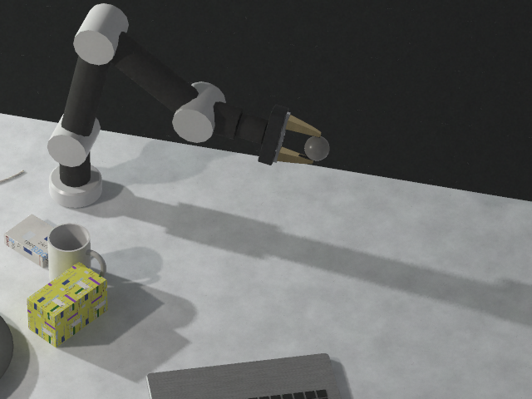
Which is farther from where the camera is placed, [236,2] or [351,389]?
[236,2]

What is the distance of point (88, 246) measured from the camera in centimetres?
379.5

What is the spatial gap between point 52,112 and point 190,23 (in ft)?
1.61

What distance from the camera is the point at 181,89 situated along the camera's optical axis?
377.8cm

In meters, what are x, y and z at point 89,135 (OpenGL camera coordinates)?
(-0.310, 0.113, -3.913)

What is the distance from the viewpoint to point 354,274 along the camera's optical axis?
388.4 centimetres

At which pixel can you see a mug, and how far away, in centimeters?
(70, 249), 386.2 centimeters

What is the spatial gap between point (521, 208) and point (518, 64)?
162.2cm

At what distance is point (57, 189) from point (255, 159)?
37.9 centimetres

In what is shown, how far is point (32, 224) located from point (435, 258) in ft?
2.33

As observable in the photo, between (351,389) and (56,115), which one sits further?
(56,115)

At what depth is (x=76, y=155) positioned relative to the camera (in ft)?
12.83

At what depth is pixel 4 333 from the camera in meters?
3.72

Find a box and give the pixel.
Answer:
(30,239)

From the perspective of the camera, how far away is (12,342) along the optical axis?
3.70 meters

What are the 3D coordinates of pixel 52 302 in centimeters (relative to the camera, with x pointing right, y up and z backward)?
(-35.4, -17.0, -370.6)

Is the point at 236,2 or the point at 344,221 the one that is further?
the point at 236,2

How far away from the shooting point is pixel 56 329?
145.72 inches

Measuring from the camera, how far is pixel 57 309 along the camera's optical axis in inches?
145.40
